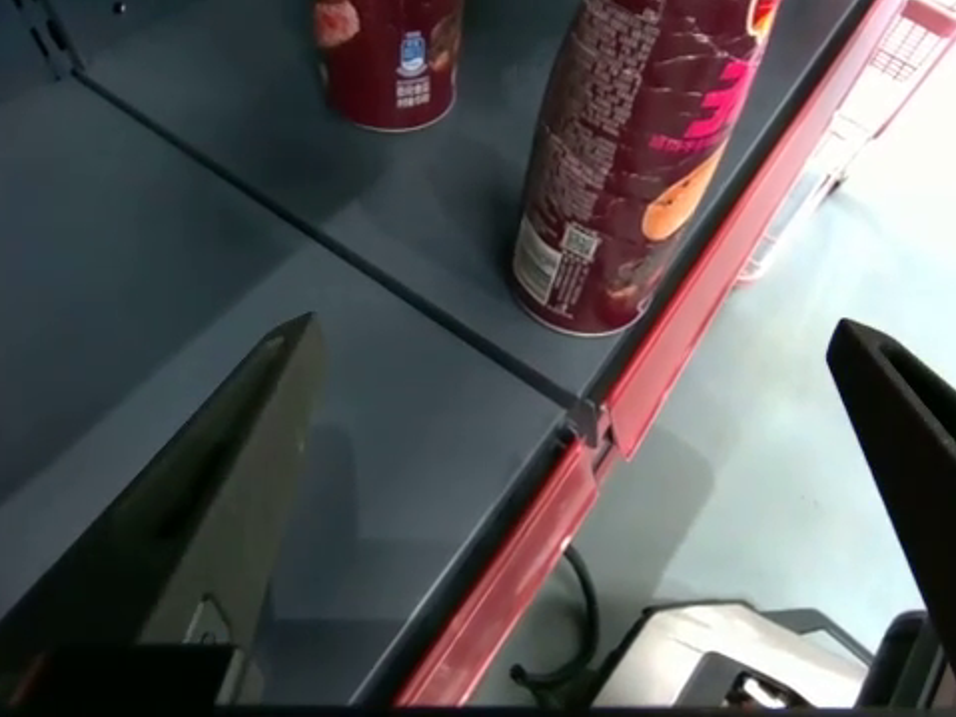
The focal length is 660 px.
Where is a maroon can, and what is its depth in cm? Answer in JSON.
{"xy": [388, 40], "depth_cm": 28.2}
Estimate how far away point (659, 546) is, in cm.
118.8
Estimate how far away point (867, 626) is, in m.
1.179
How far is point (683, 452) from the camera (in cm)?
129.3
